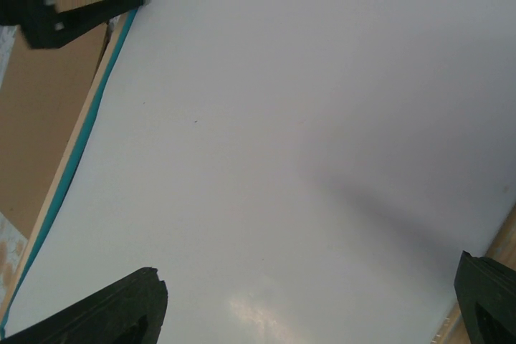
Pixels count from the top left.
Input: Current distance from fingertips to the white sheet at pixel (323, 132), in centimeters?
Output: approx. 8.5 cm
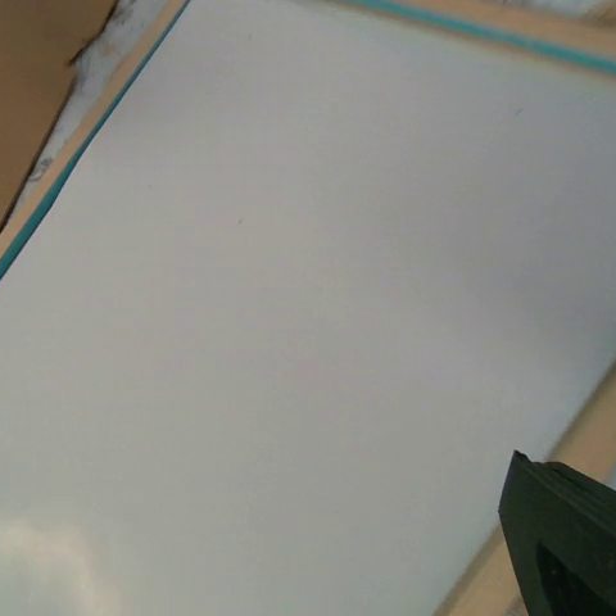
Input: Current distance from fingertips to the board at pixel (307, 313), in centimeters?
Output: approx. 18.3 cm
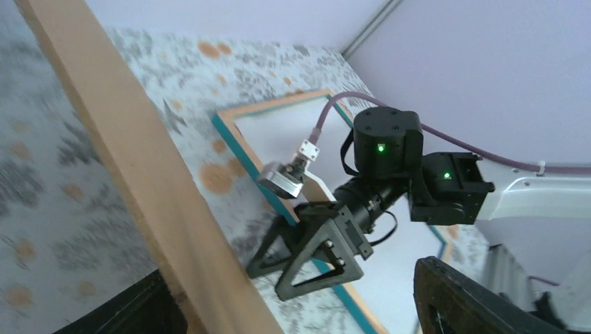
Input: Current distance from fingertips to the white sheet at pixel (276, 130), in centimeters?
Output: approx. 43.2 cm
